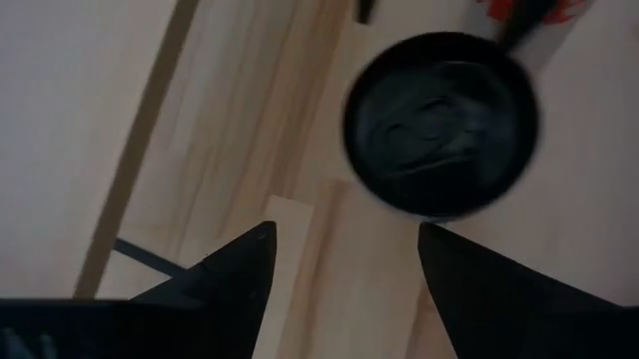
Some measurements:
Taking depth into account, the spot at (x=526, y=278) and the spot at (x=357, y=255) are 18.1 centimetres apart.
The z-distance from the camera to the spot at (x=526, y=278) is 6.7 centimetres.
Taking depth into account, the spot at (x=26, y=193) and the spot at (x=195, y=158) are 15.4 centimetres apart.
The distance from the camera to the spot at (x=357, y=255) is 24.4 centimetres.
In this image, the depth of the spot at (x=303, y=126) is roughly 27.3 centimetres.
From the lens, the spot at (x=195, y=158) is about 30.1 centimetres away.
